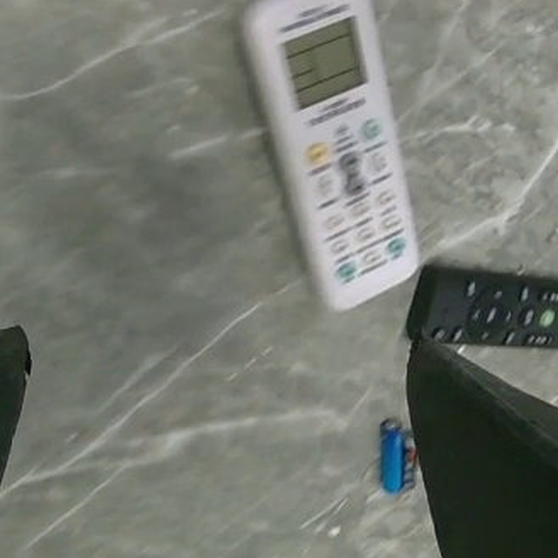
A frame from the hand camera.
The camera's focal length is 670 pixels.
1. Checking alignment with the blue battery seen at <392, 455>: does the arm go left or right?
right
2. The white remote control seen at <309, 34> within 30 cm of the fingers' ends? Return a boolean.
true
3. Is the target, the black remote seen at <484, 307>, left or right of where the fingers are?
right
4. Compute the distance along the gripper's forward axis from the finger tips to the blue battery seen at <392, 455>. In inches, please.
3 in
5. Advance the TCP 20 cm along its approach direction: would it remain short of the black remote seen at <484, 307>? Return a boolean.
false
